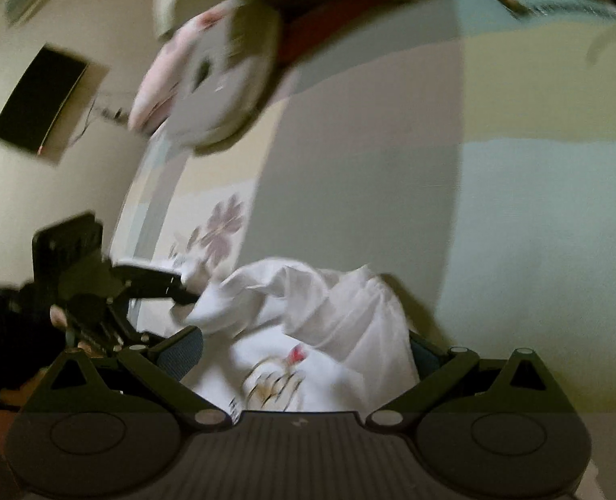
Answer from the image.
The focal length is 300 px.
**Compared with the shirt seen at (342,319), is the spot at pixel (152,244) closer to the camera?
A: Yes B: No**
B

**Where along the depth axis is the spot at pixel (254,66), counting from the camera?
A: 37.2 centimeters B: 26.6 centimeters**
A

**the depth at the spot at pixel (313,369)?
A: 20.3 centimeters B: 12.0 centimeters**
A

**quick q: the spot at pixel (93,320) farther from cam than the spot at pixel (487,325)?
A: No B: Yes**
B

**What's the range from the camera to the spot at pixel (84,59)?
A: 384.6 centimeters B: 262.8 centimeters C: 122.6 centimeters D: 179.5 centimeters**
C

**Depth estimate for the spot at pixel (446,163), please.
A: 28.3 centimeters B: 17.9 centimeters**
B

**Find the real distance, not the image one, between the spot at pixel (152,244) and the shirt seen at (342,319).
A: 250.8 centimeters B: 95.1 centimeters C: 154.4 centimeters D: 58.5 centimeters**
D

